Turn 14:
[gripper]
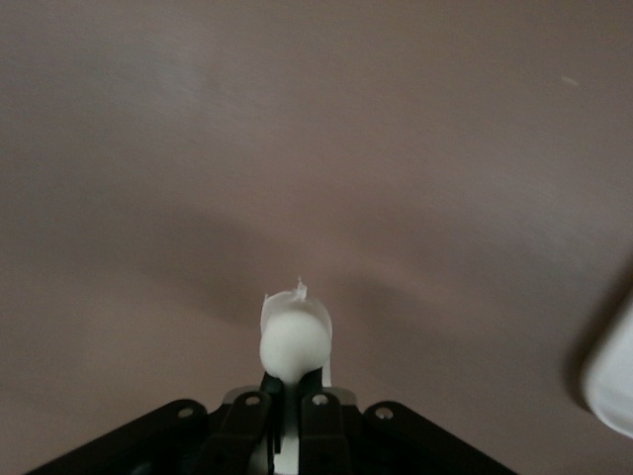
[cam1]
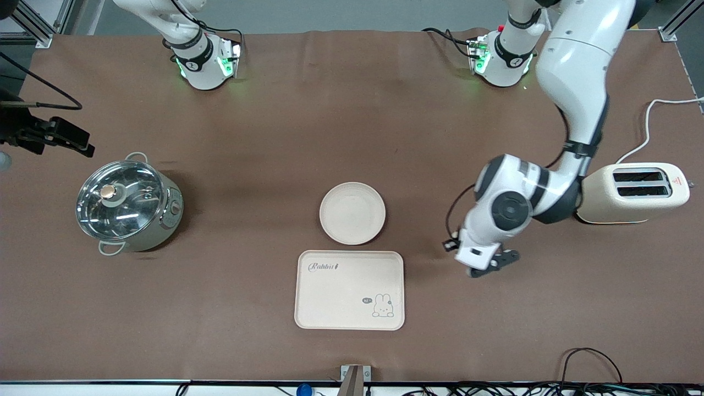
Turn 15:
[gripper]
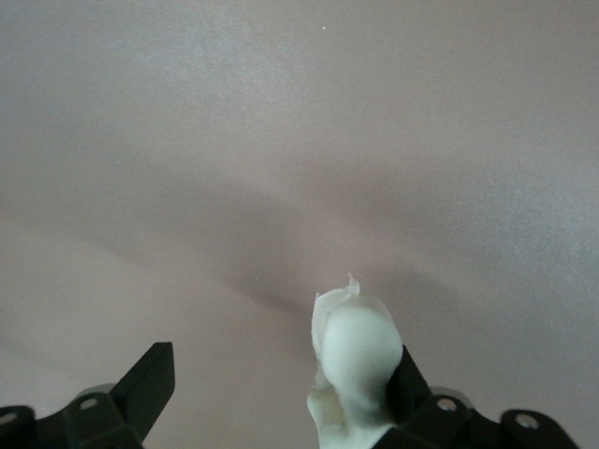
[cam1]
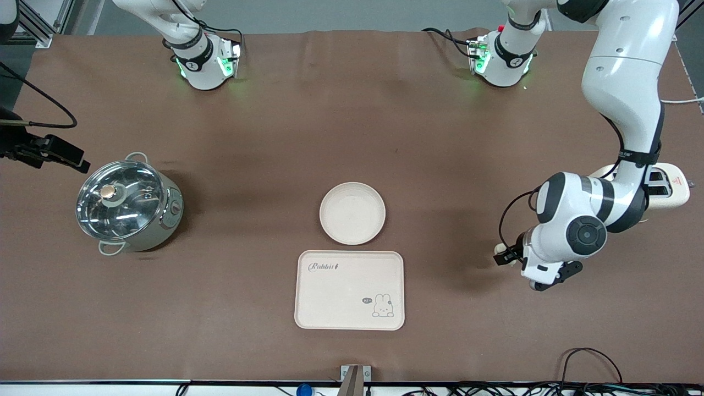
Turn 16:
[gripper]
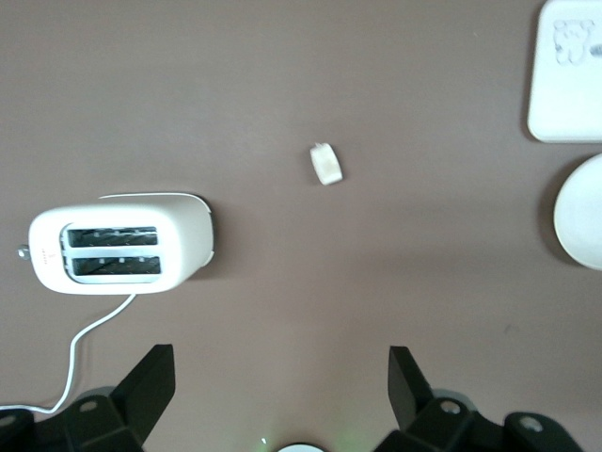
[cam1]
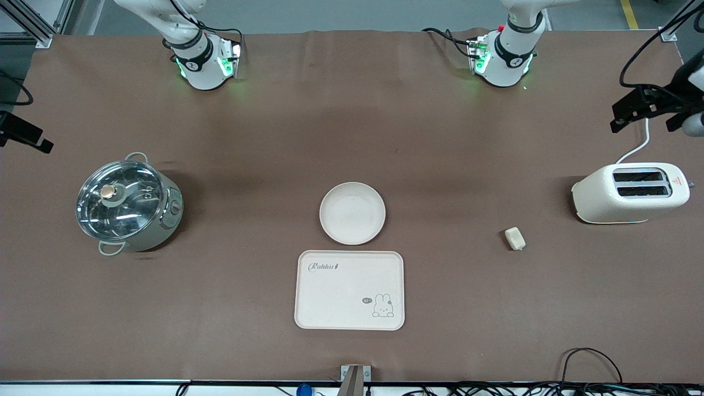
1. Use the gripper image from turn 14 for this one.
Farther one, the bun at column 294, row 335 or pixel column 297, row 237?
pixel column 297, row 237
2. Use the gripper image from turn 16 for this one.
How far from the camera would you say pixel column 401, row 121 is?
612 mm
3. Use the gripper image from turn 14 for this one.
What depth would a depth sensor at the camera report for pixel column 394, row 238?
231 mm
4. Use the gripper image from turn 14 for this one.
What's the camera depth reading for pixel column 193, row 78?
218 mm
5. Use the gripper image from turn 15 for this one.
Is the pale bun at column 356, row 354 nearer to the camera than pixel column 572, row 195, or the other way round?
the pale bun at column 356, row 354
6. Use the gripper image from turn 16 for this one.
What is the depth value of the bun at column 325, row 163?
607 mm
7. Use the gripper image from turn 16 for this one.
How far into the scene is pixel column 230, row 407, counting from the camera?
722 mm
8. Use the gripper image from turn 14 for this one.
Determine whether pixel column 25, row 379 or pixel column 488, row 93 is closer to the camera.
pixel column 488, row 93
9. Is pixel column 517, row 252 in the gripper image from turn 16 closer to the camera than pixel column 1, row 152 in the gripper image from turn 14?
no
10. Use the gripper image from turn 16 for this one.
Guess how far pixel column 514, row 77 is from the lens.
592 mm
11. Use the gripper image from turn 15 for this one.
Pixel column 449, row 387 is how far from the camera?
232 mm
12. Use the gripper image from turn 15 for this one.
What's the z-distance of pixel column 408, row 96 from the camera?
193 mm
